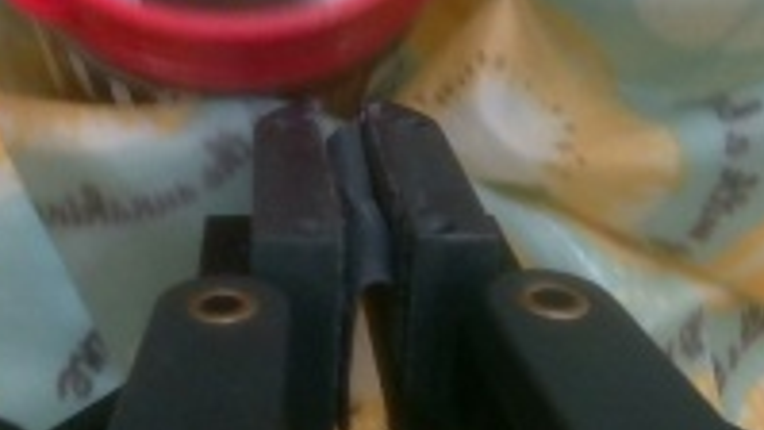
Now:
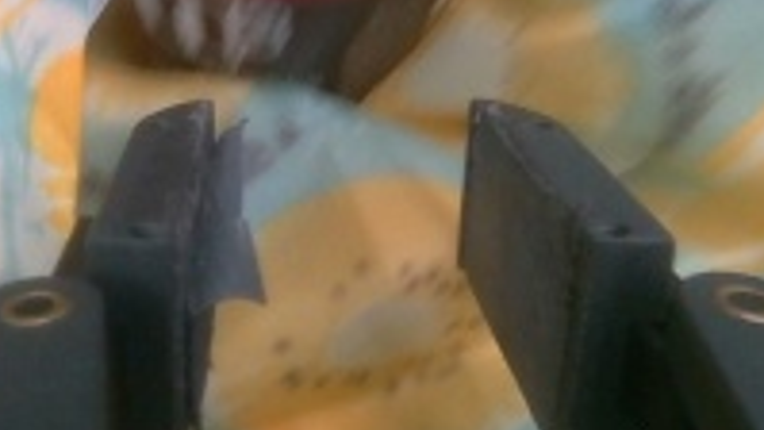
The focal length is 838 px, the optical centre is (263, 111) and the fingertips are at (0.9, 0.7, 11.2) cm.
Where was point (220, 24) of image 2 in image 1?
[153, 96]
